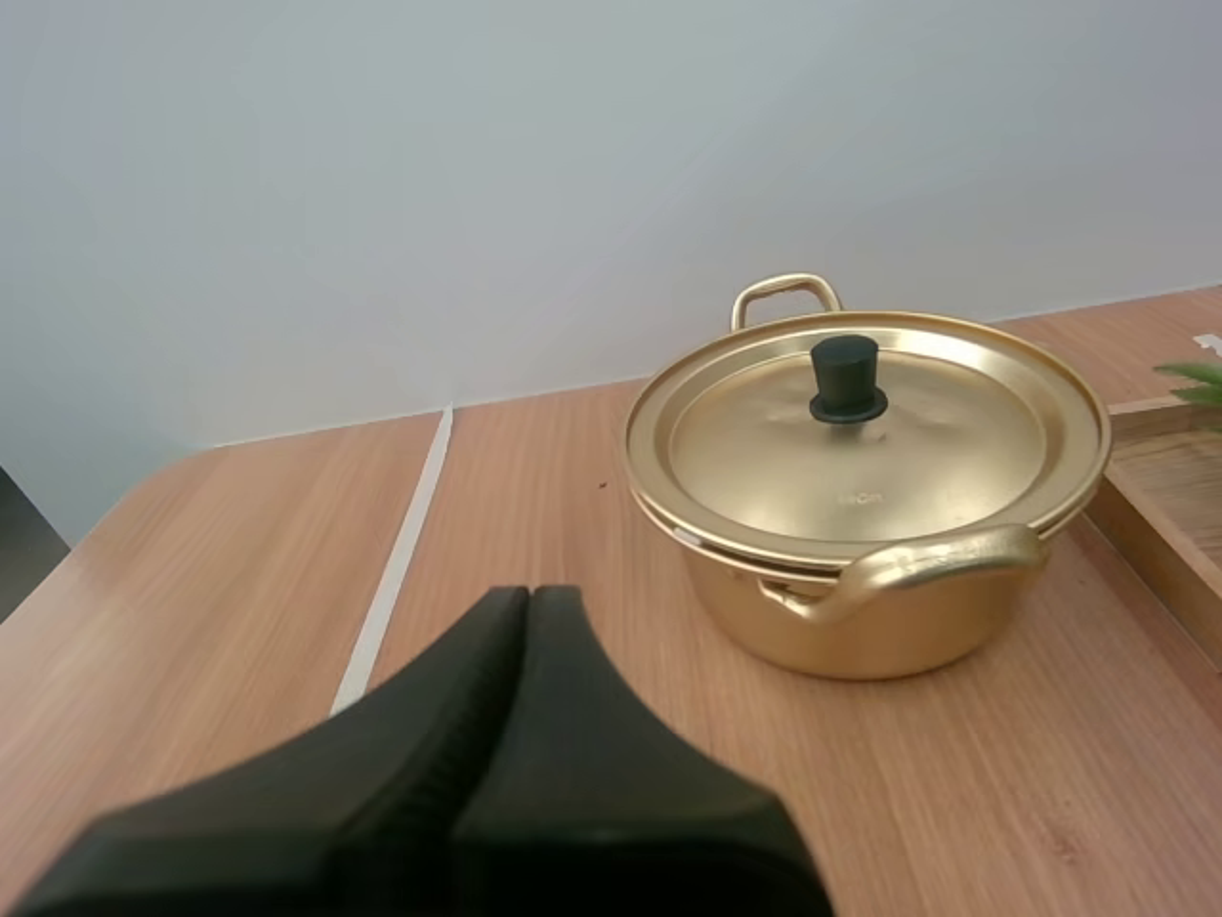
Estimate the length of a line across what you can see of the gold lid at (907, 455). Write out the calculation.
Physical size ≈ 16.9 cm
Opposite edges: (652, 381), (1081, 506)
Apparent size = √((1081 - 652)² + (506 - 381)²) = 447 px
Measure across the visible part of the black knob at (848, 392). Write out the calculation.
Physical size ≈ 3.2 cm
Opposite edges: (848, 335), (848, 423)
Apparent size = 423 - 335 = 88 px
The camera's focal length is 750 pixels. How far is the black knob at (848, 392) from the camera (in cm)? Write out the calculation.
Distance from the camera = focal length × physical size / apparent size = 750 × 3.2 / 88 = 27.3 cm
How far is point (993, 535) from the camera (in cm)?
18.6
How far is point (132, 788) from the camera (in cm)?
28.1
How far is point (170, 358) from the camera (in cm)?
47.8
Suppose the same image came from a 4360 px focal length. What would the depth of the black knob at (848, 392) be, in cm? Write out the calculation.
Distance from the camera = focal length × physical size / apparent size = 4360 × 3.2 / 88 = 158.5 cm
